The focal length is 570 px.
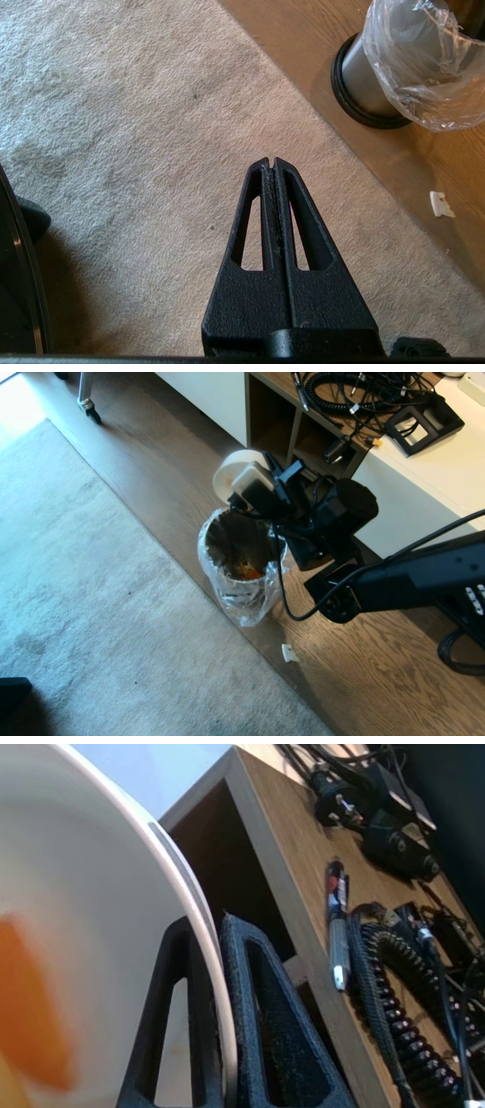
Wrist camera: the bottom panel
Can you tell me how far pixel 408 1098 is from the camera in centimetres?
30.2

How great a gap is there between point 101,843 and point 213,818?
14.08 inches

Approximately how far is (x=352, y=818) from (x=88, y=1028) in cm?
42.5

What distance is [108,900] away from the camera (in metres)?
0.127

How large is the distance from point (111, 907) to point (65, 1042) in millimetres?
39

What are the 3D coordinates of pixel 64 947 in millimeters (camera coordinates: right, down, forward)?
(-45, 5, 136)

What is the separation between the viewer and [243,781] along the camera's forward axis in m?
0.443

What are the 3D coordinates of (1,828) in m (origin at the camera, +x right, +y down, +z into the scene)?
(-0.056, -0.023, 0.126)

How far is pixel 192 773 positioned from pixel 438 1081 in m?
0.322

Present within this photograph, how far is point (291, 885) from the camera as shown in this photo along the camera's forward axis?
394 millimetres

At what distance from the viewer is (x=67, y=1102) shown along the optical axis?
14.3 centimetres

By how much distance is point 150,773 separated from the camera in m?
0.547

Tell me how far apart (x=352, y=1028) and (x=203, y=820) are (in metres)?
0.229

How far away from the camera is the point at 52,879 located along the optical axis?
13.1 cm

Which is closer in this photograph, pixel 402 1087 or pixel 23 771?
pixel 23 771

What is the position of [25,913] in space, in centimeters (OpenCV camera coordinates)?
(-5.4, -0.3, 13.5)

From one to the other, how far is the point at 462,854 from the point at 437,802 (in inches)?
3.35

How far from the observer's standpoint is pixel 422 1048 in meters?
0.324

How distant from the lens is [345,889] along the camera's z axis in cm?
41.6
